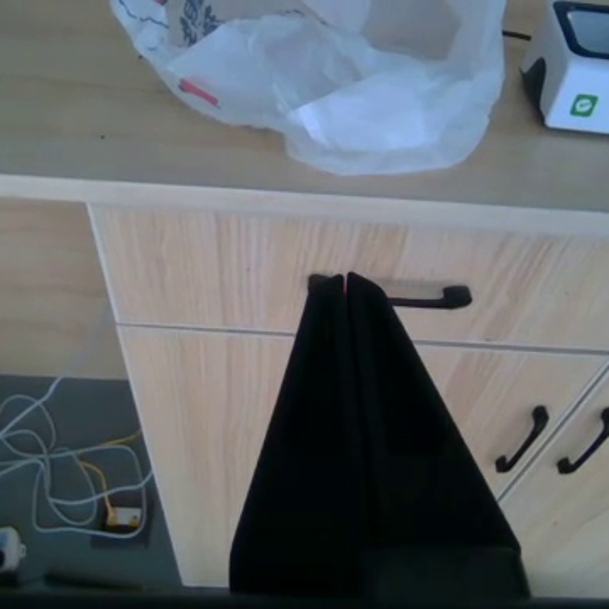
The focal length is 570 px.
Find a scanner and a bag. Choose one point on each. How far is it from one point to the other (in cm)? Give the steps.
Scanner: at (608, 70), depth ≈ 42.7 cm
Bag: at (325, 70), depth ≈ 29.2 cm
Difference in the image plane ≈ 22.4 cm
Depth difference = 42.7 - 29.2 = 13.5 cm
Total distance = √(difference in the image plane² + depth difference²) = √(22.4² + 13.5²) = 26.2 cm
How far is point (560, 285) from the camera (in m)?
0.44
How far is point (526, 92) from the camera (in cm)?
49.2
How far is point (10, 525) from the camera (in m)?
1.12
